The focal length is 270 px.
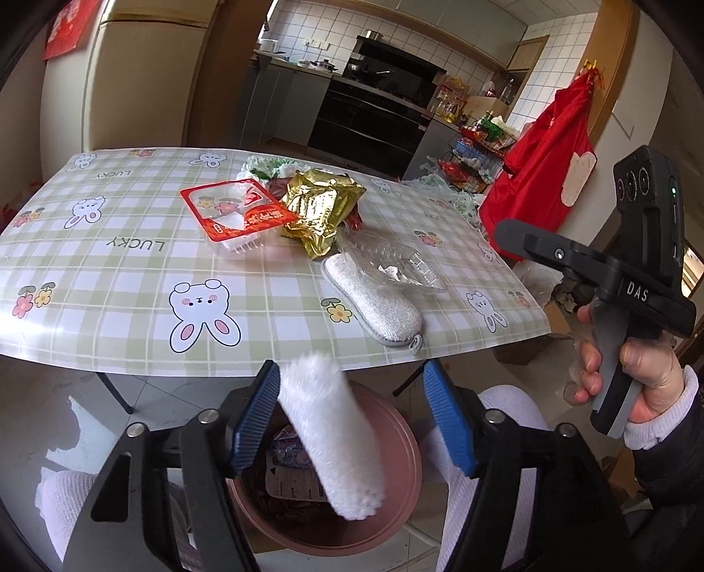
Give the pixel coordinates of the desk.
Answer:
[110, 317]

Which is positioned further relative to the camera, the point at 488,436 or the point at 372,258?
the point at 372,258

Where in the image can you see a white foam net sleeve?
(328, 431)

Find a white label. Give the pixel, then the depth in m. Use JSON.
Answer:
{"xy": [293, 482], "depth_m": 0.396}

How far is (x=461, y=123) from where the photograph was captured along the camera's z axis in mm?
1936

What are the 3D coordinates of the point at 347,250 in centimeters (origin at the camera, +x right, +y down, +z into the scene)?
(-0.4, -5.9, 37.4)

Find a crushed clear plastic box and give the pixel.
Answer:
(387, 264)

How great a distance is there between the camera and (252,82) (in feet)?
3.713

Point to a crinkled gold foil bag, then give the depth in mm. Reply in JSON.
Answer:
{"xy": [321, 207], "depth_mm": 368}

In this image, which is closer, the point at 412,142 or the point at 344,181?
the point at 344,181

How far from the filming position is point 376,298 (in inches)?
13.15

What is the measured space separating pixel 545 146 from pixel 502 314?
32.30 inches

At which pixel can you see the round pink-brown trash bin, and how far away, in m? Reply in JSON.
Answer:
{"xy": [405, 445], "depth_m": 0.342}

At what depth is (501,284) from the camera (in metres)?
0.574

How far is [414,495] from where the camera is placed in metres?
0.279

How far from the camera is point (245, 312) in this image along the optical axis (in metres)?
0.275

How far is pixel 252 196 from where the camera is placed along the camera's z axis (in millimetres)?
353

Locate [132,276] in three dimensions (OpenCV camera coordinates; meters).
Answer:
(-0.253, -0.018, 0.239)

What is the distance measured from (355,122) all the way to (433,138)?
0.663m

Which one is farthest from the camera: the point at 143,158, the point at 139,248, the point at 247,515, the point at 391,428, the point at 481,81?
the point at 481,81

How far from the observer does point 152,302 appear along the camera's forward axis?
0.232 metres

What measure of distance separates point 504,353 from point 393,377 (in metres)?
0.668

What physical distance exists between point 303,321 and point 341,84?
7.286ft
